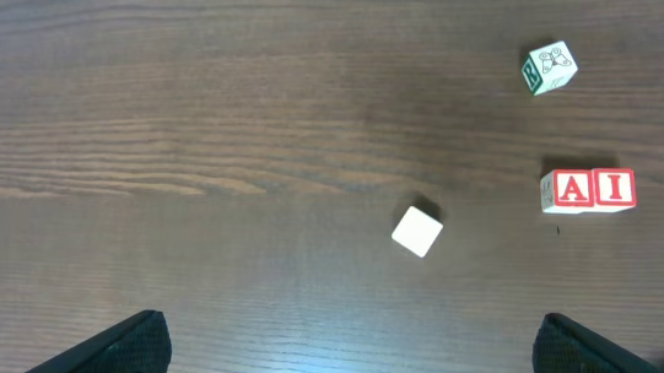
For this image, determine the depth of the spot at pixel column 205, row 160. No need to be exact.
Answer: 39 cm.
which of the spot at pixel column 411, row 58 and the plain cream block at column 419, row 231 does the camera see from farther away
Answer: The spot at pixel column 411, row 58.
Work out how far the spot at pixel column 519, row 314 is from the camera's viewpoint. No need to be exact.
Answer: 32 cm.
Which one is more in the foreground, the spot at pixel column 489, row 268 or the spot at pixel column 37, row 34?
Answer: The spot at pixel column 489, row 268.
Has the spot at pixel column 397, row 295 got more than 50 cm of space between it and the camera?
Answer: No.
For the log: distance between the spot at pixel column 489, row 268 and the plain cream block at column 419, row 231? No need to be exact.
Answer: 7 cm.
